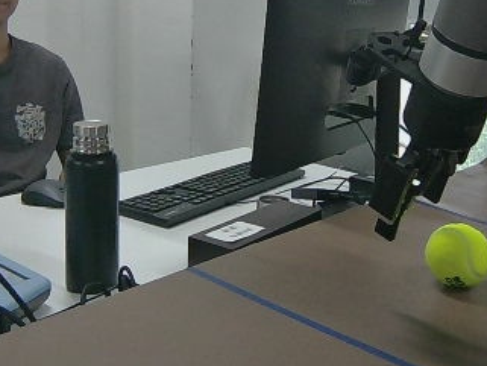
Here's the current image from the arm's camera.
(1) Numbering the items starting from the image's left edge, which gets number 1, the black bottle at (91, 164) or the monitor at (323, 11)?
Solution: the black bottle
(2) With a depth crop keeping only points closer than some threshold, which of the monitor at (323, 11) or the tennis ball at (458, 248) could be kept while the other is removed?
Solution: the tennis ball
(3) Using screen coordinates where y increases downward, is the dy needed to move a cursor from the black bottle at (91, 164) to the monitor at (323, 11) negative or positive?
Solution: negative
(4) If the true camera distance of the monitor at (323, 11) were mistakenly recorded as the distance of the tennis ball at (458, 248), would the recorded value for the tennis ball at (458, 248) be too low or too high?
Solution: too high
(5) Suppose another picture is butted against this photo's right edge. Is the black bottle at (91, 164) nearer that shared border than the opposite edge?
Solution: no
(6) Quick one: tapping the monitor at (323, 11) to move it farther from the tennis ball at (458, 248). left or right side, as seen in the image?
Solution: right
